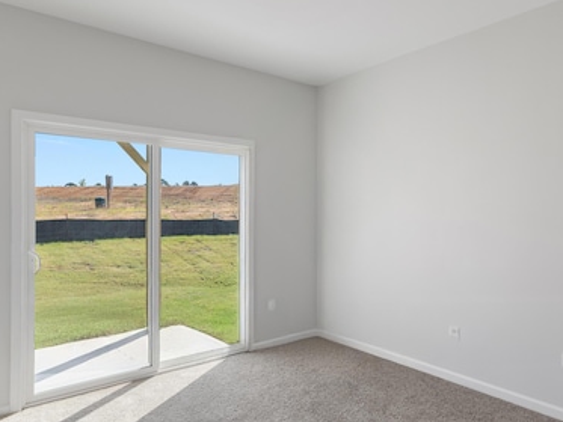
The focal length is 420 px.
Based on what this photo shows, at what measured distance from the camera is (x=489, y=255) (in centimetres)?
308

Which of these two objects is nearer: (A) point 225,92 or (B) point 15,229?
(B) point 15,229

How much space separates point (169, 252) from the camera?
12.3 feet

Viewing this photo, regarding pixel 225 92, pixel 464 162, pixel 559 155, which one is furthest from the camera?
pixel 225 92

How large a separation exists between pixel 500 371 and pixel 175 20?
11.7 feet

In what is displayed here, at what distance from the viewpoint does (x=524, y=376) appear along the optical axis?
2856 millimetres

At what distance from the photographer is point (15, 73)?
3020 mm

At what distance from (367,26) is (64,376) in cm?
353

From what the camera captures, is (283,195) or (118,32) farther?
(283,195)

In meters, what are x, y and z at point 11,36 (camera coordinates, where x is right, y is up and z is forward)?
(-1.83, 1.19, 3.00)

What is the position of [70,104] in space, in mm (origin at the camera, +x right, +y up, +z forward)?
(-1551, 786, 3218)

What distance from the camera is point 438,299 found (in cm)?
345

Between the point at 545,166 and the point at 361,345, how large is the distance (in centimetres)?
239

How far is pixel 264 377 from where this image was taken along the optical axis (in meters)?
3.50

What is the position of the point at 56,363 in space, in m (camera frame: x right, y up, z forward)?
(-1.70, -1.17, 3.31)

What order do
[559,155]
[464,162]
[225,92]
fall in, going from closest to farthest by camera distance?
1. [559,155]
2. [464,162]
3. [225,92]

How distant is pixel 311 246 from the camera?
463 centimetres

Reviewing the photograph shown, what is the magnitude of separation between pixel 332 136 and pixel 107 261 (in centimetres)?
251

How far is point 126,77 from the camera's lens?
345 centimetres

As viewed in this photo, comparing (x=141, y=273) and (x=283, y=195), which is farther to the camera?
(x=283, y=195)

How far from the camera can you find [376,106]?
398 cm

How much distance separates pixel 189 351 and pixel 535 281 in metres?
2.93

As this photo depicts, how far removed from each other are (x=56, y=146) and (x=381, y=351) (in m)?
3.28
